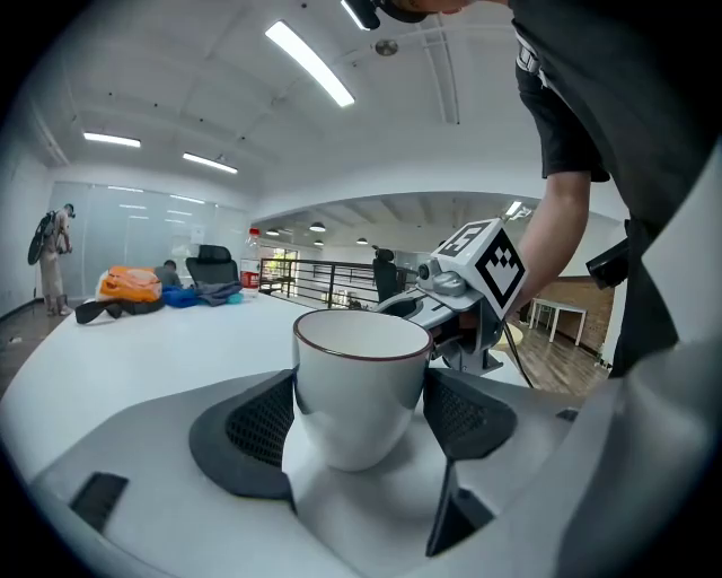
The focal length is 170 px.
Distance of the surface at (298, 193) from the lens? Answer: Approx. 350 cm.
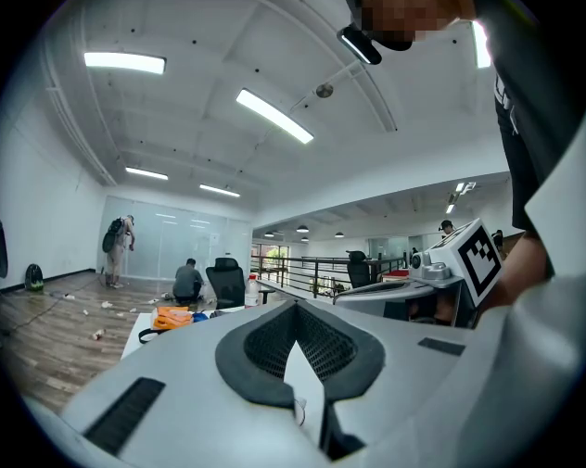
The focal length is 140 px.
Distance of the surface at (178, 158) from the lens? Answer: Approx. 323 cm.
